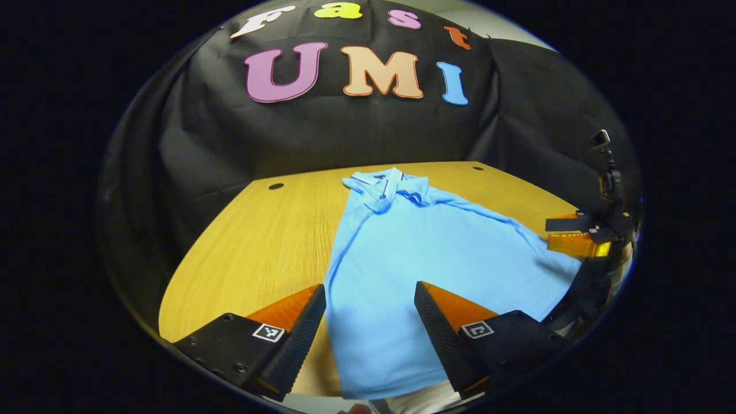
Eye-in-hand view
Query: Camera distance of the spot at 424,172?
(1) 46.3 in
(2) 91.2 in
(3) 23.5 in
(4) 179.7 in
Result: (3) 23.5 in
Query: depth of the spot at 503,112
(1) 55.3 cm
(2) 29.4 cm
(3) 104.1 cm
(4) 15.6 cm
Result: (1) 55.3 cm
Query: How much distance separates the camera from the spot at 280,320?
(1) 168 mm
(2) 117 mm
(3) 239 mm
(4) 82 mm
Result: (4) 82 mm
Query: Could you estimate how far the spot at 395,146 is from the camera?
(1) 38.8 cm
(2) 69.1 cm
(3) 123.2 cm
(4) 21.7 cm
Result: (2) 69.1 cm
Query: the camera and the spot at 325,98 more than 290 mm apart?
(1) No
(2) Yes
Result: (2) Yes
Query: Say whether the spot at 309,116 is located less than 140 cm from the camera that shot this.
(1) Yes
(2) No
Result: (1) Yes
